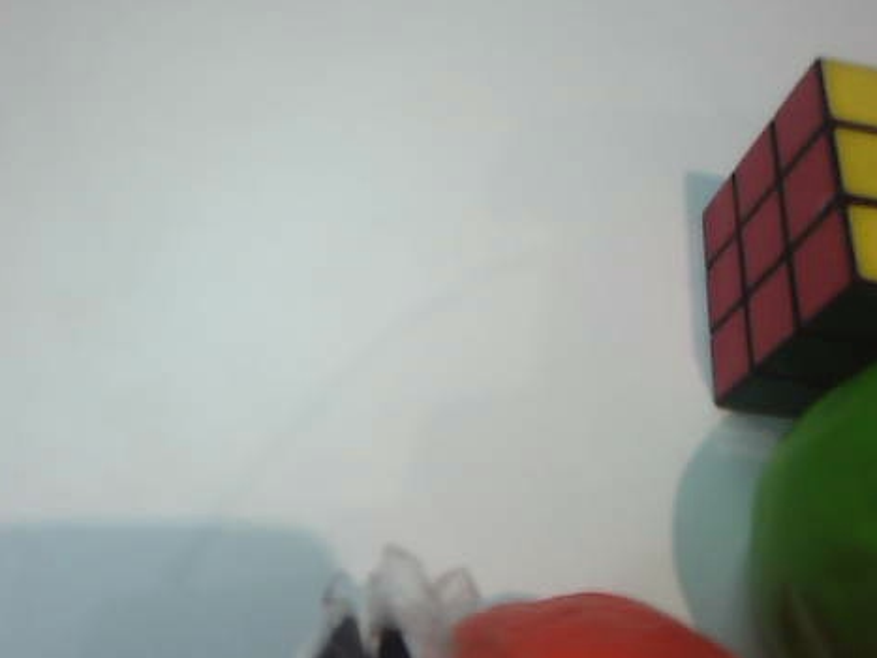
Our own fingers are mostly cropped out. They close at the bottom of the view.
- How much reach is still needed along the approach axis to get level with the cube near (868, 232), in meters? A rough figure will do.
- 0.08 meters
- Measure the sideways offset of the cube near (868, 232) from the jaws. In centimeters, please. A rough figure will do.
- right: 9 centimeters
